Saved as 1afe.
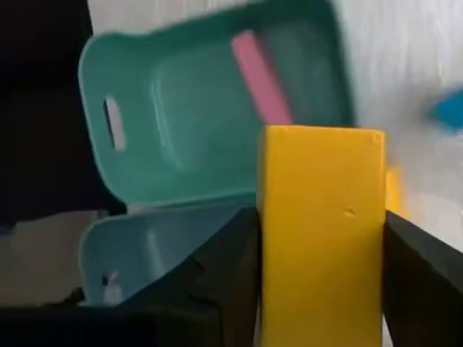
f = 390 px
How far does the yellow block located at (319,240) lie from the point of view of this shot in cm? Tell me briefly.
Estimated at 8.8 cm.
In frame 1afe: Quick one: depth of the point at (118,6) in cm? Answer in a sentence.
It's 29.9 cm away.
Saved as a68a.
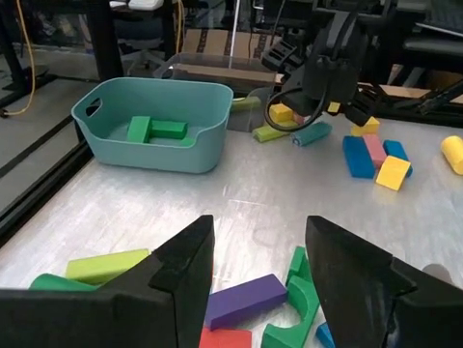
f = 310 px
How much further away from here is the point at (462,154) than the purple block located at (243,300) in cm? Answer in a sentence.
The point at (462,154) is 17.7 cm farther back.
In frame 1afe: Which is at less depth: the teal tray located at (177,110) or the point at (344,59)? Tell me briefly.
Closer: the point at (344,59)
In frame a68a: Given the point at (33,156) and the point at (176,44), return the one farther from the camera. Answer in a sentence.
The point at (176,44) is farther.
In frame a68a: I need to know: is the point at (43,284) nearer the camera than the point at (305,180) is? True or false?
True
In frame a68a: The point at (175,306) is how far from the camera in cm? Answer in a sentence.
It's 6.0 cm away.
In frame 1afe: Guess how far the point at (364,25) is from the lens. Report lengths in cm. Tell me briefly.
About 22.6 cm.
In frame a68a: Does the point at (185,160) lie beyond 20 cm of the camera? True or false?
True
